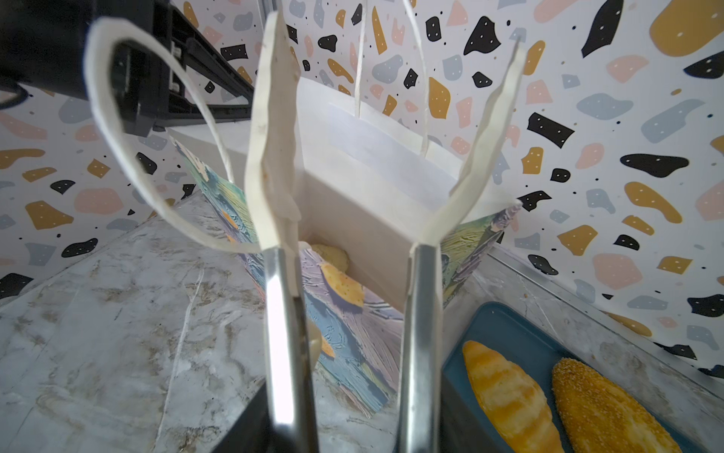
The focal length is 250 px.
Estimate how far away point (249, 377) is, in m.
0.323
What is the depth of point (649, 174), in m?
0.295
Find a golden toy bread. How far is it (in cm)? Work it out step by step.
Location: (511, 398)
Edges: (486, 415), (536, 382)
Span in the image = sqrt((536 - 486)^2 + (415 - 382)^2) = 60 px
True span: about 6.6 cm
Depth = focal length * true span / span in the image = 250 * 6.6 / 60 = 27.5 cm
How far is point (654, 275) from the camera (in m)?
0.346
